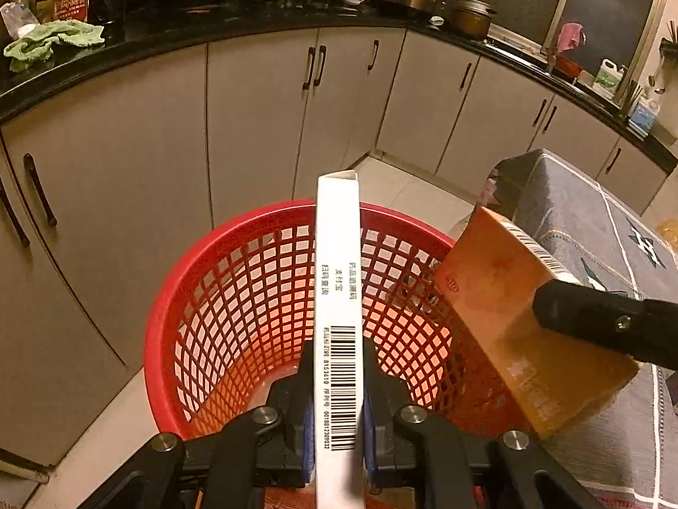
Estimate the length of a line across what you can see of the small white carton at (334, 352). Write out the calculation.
Actual size ≈ 1.3 cm
Endpoints: (314, 353), (362, 352)
Size in pixels = sqrt((362 - 314)^2 + (353 - 352)^2) = 48 px
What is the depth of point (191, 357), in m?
0.170
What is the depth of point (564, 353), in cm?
10.2
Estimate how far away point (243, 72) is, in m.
0.608
